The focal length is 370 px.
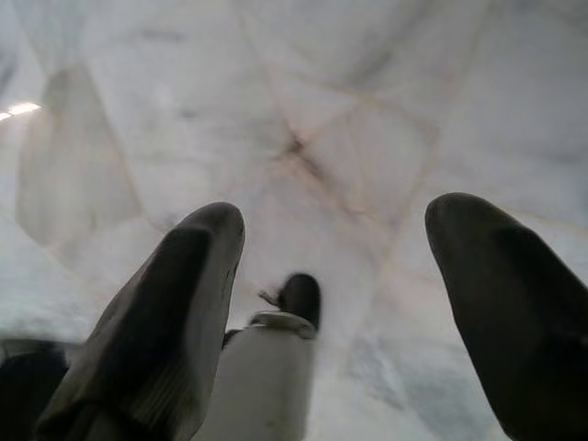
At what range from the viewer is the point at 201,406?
6.8cm

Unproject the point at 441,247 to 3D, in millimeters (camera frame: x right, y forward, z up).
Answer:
(38, 96, -8)

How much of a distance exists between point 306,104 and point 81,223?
48.5 centimetres

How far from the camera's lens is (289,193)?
650 millimetres

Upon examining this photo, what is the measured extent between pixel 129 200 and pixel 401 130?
1.677ft

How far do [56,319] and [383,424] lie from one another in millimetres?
634

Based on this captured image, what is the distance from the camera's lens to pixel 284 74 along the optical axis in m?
0.66

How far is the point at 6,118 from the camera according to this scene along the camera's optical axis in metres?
0.77

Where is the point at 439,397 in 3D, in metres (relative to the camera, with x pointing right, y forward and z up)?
(0.236, 0.606, -0.295)

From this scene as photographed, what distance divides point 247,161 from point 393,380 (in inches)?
17.66

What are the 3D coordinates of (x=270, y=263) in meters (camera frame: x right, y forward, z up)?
(-0.042, 0.650, -0.081)

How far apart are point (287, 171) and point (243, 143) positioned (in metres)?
0.10

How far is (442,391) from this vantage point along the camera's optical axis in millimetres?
606

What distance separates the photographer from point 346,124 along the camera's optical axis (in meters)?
0.64

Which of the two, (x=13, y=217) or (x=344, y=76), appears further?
(x=13, y=217)

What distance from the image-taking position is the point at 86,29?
2.540 ft

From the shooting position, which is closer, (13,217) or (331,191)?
(331,191)

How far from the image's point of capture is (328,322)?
2.074ft

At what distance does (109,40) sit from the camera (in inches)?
29.94

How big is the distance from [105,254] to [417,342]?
1.919 feet
